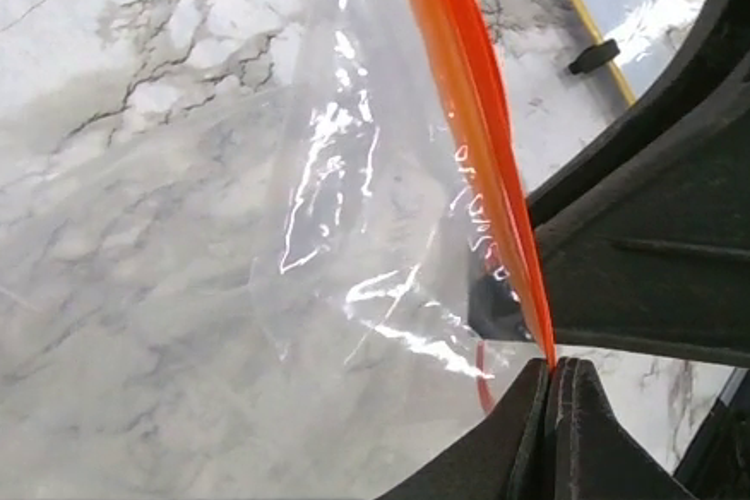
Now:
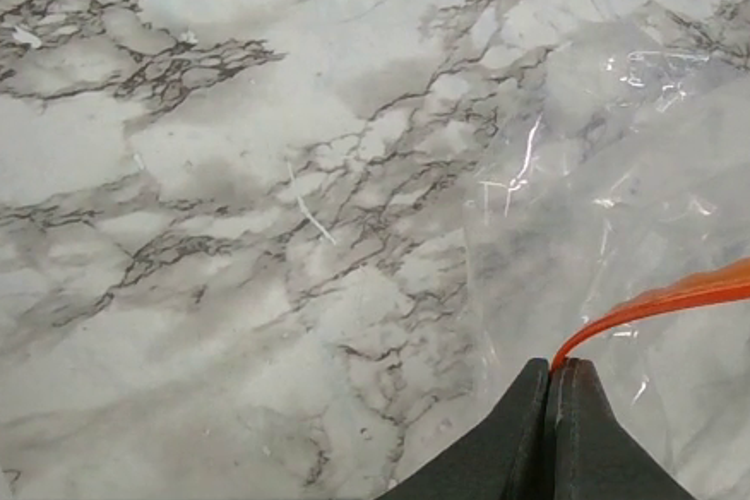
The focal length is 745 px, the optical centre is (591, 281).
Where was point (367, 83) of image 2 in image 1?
[40, 108]
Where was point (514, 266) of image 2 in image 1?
[275, 287]
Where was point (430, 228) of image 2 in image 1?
[163, 266]
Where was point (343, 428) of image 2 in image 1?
out of view
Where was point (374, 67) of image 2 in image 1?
[45, 88]
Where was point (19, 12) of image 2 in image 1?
out of view
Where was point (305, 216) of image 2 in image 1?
out of view
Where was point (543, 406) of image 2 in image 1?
on the gripper
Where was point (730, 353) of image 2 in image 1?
hidden
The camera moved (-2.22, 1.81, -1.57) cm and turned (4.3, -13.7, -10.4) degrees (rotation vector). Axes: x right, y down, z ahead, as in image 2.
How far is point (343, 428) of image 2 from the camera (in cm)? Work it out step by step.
In image 1: out of view, so can't triangulate
Depth by eye ≈ 31.4 cm
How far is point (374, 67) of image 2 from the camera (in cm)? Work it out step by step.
In image 1: (45, 88)
Lens distortion: too large to triangulate
Depth by eye ≈ 35.5 cm
